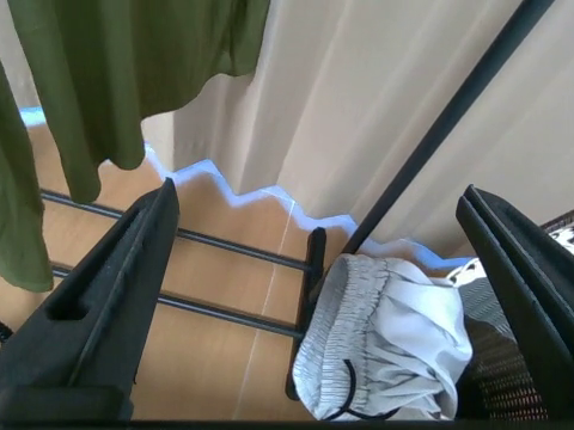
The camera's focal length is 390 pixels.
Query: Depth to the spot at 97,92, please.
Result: 46.8cm.
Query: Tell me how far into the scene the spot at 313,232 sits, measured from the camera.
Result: 94.9cm.
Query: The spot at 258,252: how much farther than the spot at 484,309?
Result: 14.8cm.
